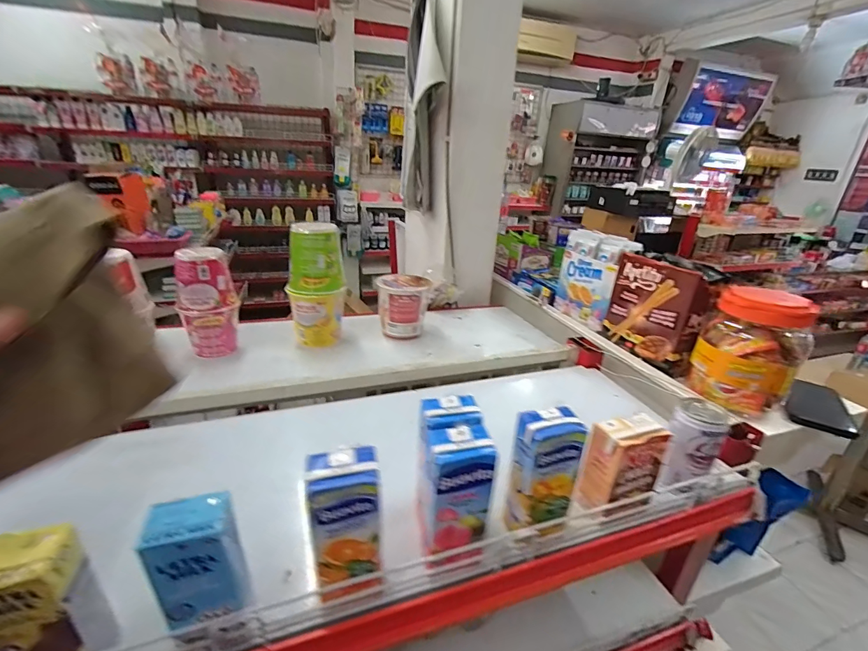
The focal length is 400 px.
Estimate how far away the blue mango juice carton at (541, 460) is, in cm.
36.5
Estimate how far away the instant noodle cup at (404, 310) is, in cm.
80.2
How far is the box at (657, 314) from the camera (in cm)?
72.9
